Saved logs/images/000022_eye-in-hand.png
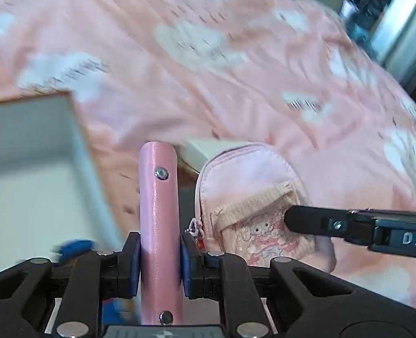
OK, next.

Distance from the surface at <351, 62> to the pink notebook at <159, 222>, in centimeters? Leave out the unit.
100.7
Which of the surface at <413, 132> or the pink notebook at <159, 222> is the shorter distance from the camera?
pink notebook at <159, 222>
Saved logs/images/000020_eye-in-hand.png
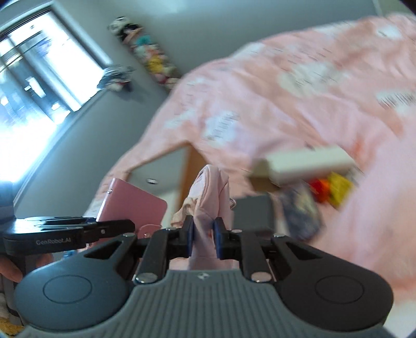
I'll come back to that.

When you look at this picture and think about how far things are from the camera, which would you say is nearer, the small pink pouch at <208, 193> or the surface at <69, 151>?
small pink pouch at <208, 193>
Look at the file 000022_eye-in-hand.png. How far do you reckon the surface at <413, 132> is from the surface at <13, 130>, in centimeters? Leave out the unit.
86.9
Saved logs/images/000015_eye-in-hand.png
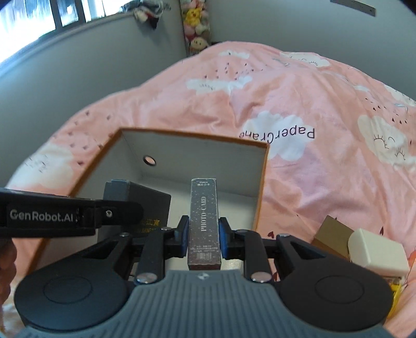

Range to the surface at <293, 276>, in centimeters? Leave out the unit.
5.2
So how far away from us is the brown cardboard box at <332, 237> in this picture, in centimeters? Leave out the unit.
21.5
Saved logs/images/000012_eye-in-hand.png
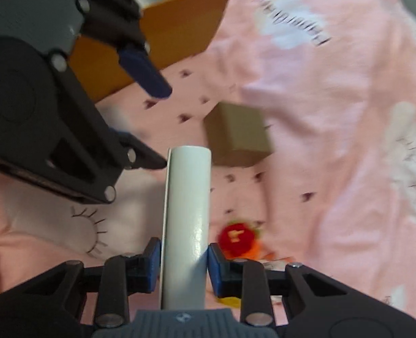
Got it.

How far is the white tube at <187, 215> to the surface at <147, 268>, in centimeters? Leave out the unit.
4.5
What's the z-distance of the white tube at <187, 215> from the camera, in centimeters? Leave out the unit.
13.7
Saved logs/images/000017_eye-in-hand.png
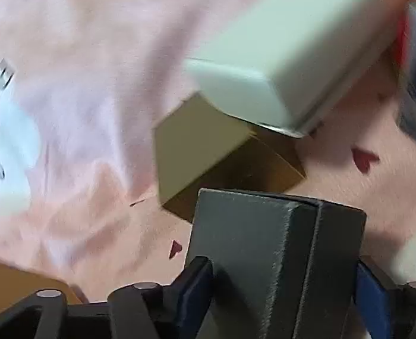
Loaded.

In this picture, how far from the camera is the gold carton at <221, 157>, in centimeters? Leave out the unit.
19.3
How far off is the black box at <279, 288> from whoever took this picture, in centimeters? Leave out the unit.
12.8
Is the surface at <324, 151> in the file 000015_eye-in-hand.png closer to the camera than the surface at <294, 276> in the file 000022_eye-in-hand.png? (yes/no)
no
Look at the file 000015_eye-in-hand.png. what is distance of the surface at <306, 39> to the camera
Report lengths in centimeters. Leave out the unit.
122.6
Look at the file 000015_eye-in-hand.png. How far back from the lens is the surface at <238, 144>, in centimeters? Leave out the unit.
22.6
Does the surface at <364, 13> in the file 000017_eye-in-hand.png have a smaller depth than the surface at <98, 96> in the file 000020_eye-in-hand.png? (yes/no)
yes
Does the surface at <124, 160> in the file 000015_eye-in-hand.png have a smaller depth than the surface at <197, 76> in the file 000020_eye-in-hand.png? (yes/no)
yes
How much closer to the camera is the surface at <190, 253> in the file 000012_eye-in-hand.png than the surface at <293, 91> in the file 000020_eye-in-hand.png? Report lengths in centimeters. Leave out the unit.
35.4
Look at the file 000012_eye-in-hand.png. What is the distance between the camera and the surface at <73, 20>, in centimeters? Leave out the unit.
9.3
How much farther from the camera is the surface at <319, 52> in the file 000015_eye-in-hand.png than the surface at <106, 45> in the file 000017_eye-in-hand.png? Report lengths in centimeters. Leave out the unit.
97.1
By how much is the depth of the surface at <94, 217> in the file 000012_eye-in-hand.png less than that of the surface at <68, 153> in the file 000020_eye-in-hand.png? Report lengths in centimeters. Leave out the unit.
103.9
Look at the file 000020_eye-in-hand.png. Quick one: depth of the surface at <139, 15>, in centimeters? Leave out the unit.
152.9
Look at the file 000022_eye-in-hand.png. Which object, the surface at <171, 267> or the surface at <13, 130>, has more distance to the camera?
surface at <13, 130>
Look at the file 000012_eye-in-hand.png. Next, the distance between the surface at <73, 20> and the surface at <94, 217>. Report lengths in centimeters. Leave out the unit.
19.4
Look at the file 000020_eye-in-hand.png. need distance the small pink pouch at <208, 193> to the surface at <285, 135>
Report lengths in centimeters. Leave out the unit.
31.9
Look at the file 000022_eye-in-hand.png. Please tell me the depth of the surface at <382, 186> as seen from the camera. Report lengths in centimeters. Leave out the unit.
40.3
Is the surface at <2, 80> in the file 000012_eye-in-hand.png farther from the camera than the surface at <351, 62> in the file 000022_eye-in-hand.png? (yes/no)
no
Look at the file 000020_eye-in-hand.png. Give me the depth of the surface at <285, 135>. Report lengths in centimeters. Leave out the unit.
38.9
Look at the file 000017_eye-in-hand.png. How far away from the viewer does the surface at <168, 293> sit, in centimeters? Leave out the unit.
11.9
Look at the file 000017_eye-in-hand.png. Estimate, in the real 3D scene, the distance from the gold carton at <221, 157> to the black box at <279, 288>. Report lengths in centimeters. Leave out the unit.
7.8
